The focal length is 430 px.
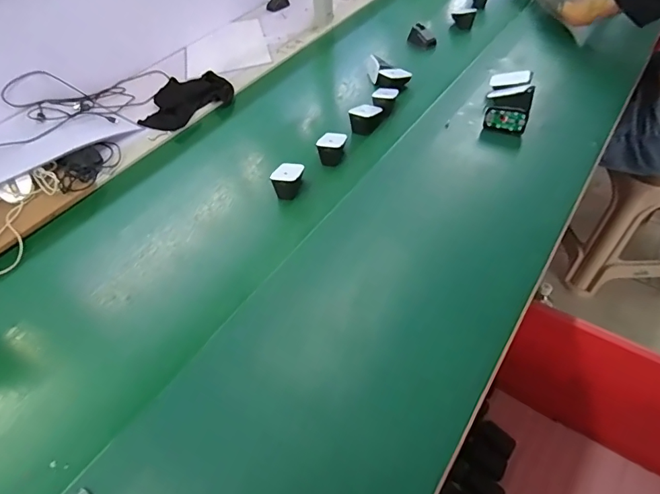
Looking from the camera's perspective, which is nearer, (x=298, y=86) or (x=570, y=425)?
(x=570, y=425)

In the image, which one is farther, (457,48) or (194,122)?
(457,48)

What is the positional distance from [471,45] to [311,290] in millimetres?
747

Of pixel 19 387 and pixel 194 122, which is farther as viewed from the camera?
pixel 194 122

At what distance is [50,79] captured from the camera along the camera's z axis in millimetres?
881

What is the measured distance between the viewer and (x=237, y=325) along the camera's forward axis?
683 millimetres

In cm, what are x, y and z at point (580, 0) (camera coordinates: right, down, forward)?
(53.7, -53.6, 95.3)

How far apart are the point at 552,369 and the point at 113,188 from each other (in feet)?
2.92

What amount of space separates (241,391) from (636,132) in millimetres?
1047

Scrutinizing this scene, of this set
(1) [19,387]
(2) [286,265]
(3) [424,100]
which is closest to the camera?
(1) [19,387]

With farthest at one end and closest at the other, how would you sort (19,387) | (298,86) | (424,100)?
(298,86)
(424,100)
(19,387)

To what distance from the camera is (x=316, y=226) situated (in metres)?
0.73

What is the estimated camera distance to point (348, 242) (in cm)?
72.7

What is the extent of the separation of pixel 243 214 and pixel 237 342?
0.726 feet

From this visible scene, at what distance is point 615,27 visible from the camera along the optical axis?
1.04 m

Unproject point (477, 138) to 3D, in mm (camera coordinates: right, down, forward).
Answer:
(261, -196, 792)

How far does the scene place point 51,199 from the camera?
28.23 inches

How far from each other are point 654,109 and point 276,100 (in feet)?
2.79

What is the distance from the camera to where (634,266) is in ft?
4.33

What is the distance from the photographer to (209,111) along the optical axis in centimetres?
89.9

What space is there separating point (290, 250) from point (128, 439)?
35.7cm

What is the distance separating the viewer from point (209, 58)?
1.05 metres

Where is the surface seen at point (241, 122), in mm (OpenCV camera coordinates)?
(-192, -267, 900)
